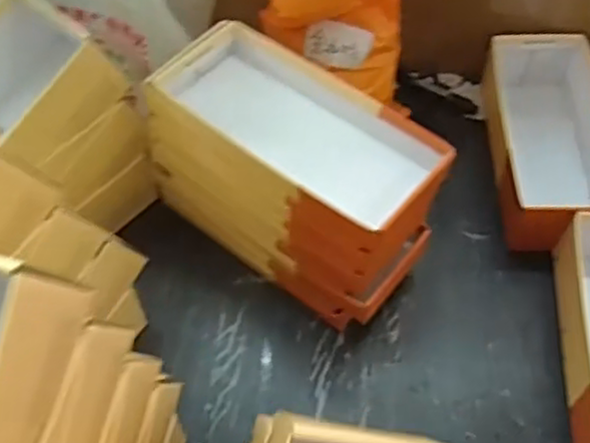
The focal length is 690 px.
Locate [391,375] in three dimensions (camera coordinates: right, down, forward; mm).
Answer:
(106, 169, 763)

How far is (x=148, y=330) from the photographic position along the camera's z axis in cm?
79.3

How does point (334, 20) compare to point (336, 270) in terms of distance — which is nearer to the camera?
point (336, 270)

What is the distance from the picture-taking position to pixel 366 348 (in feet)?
2.569

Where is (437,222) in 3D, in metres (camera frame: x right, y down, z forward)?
(0.182, 0.001, 0.882)

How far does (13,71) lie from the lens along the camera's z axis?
0.726m

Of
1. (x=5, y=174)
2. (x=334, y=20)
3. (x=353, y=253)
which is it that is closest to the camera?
(x=5, y=174)

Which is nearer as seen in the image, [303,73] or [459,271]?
[303,73]

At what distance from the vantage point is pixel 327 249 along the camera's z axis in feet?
2.205

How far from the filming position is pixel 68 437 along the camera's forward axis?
0.378 m

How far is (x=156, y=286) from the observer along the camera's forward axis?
819 mm

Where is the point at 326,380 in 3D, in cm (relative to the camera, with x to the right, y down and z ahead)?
(3.4, 17.5, 76.4)

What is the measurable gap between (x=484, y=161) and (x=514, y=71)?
0.189 m

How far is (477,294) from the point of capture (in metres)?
0.815

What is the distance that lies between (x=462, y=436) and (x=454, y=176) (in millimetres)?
343

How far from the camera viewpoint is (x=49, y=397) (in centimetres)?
34.6

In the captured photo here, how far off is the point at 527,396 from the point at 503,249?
18.8cm

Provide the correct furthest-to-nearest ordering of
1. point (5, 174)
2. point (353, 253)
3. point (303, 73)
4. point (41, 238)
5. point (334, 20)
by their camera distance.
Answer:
point (334, 20)
point (303, 73)
point (353, 253)
point (41, 238)
point (5, 174)

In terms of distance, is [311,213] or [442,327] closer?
[311,213]

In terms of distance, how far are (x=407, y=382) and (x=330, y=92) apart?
0.324 m

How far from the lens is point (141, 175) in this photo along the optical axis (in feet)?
2.717

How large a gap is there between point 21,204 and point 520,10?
725mm

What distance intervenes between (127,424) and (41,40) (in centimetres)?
43.5
